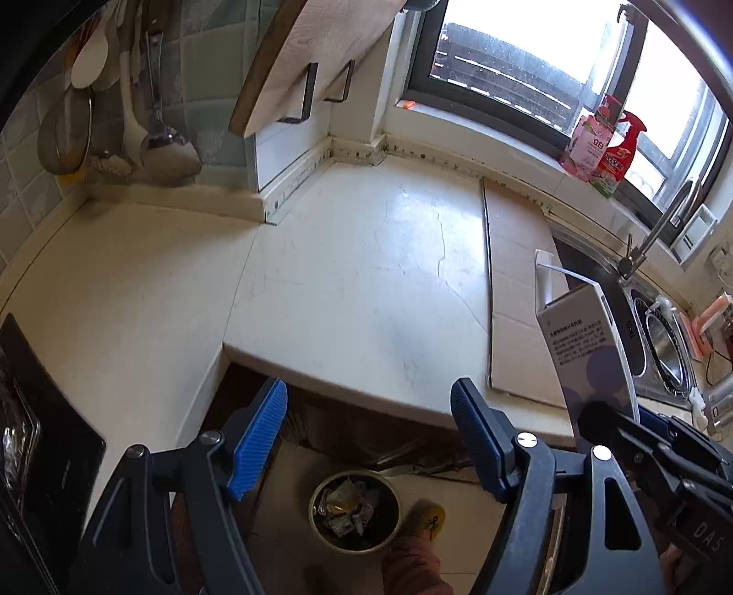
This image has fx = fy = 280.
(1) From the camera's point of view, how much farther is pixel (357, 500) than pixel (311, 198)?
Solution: 28.5 cm.
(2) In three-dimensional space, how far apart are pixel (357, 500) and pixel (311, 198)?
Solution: roughly 79.6 cm
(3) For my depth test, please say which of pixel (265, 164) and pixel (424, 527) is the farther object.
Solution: It would be pixel (424, 527).
